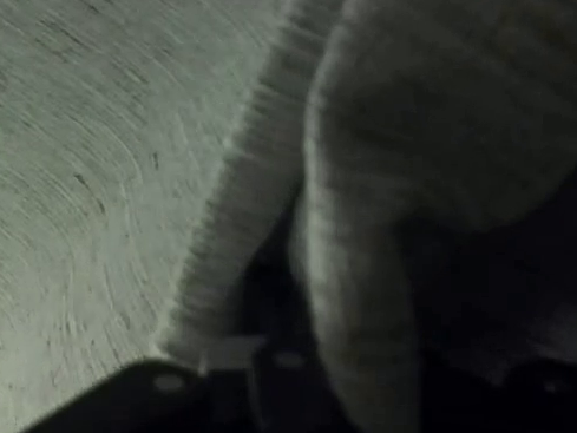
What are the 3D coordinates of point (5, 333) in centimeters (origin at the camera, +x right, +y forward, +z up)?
(-15.5, 45.8, -6.5)

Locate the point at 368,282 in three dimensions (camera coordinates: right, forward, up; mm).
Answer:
(10, 122, -9)

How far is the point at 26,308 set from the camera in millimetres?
450

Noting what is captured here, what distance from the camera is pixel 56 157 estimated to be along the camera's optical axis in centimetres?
43.9

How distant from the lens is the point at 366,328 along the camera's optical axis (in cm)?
12.1

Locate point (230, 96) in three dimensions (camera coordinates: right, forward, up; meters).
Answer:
(-0.027, 0.392, 0.054)

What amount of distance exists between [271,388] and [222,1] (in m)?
0.310

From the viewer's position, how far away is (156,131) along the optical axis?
41.0 cm

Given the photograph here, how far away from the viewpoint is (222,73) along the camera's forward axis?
39.6 cm

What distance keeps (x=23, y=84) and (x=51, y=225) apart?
0.250ft

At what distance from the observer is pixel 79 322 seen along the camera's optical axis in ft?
1.403

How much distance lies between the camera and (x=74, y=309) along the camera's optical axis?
0.431 m

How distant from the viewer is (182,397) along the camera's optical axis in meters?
0.118

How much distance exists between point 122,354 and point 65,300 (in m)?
0.050

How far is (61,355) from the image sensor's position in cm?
43.1
